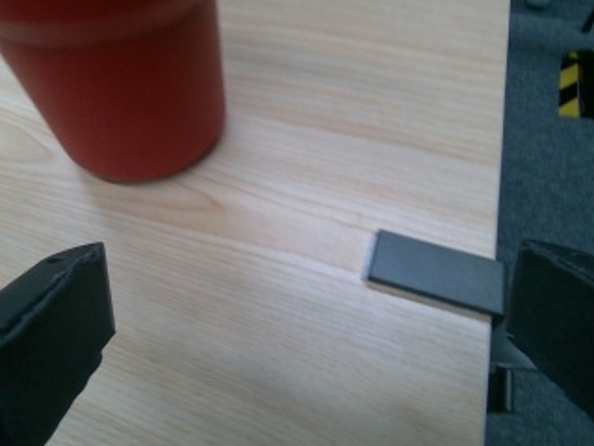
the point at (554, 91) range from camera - 1194 mm
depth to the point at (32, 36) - 105 mm
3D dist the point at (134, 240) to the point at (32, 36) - 73 mm
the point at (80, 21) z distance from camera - 102 mm
